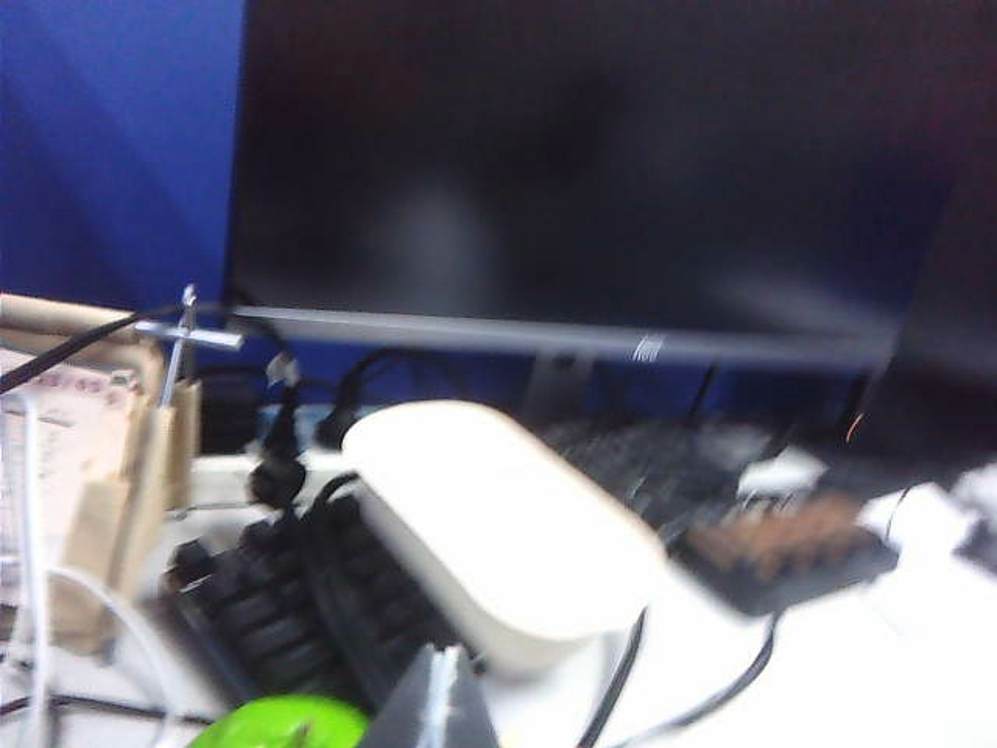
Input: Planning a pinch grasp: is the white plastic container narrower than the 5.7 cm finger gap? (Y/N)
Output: N
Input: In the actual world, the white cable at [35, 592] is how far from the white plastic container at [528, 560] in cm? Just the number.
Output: 23.3
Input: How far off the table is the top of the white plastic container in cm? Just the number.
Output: 10.7
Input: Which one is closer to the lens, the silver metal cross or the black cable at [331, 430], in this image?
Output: silver metal cross
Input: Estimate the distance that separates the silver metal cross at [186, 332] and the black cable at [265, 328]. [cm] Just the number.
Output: 5.4
